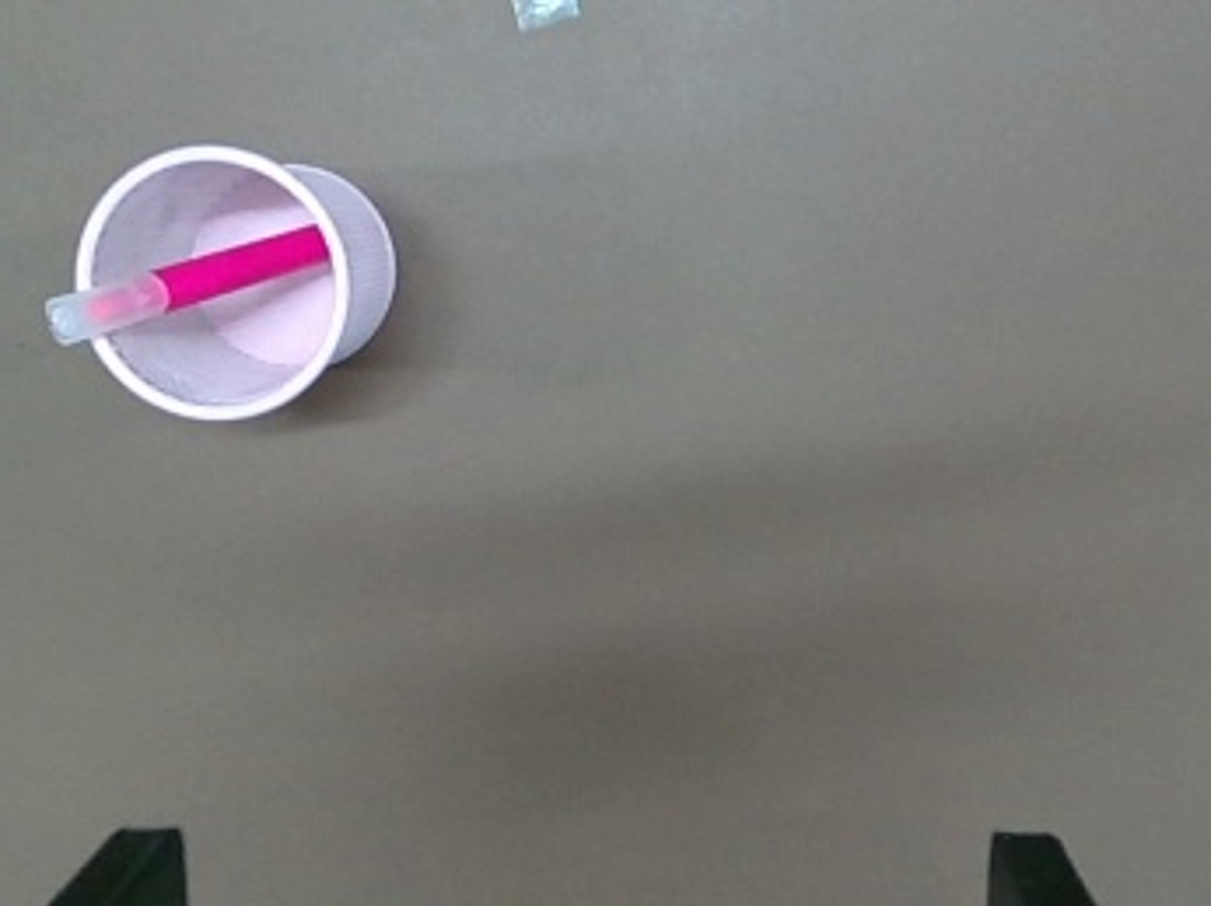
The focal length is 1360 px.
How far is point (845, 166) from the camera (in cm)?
53.3
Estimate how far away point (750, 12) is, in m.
0.525
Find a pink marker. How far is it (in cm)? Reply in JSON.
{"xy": [82, 316], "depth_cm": 43.4}
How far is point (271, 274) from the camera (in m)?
0.491
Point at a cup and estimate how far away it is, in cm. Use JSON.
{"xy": [222, 362], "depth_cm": 51.1}
